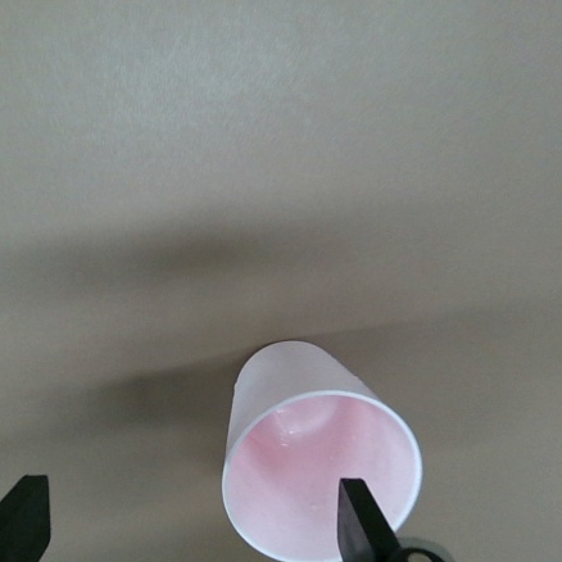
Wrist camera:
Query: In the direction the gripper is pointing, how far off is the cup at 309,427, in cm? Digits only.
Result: 9.9
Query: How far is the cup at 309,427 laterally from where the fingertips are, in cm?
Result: 5.4 right
